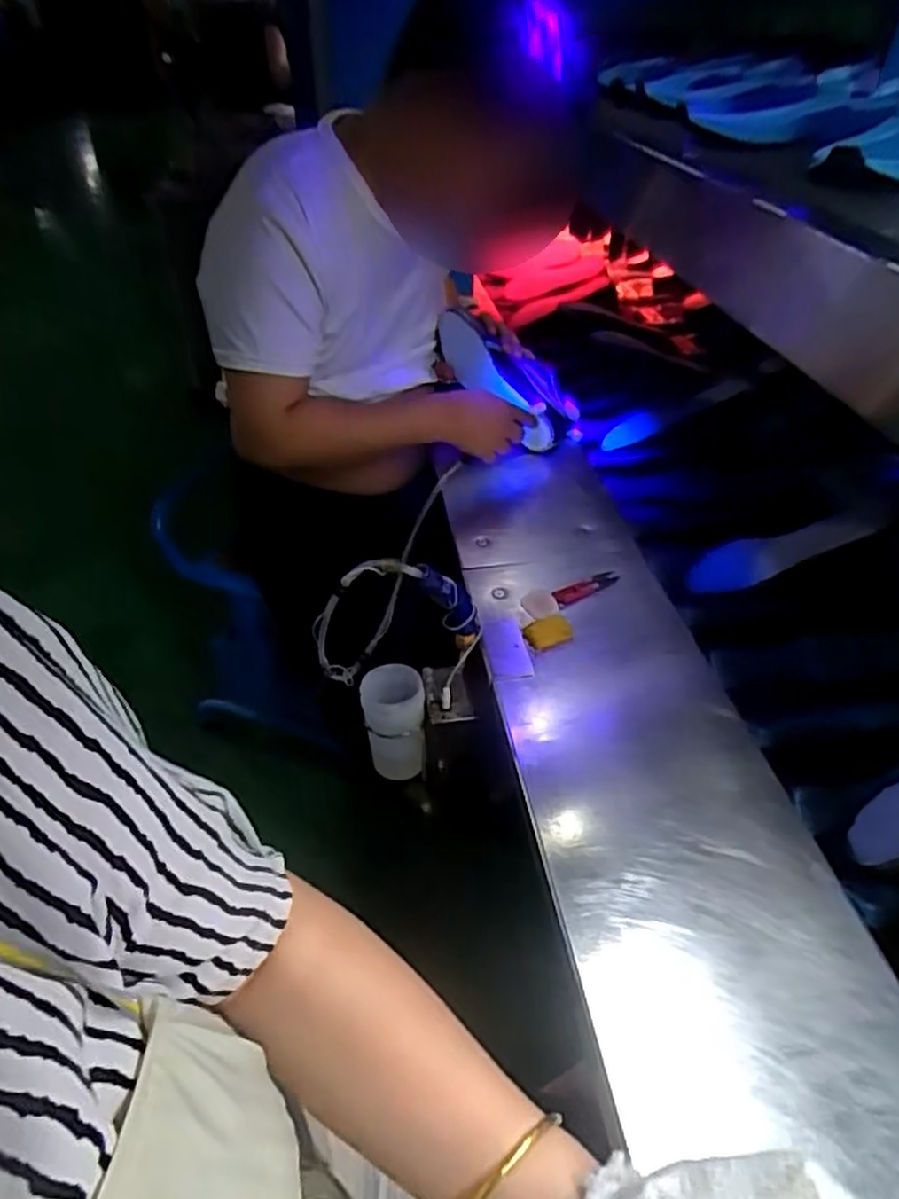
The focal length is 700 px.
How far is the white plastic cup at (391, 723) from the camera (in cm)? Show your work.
Opposite edges: (393, 664), (393, 782)
Physical size: about 14.0 cm
Apparent size = 782 - 664 = 118 px
Depth = focal length * physical size / apparent size = 700 * 14.0 / 118 = 83.1 cm
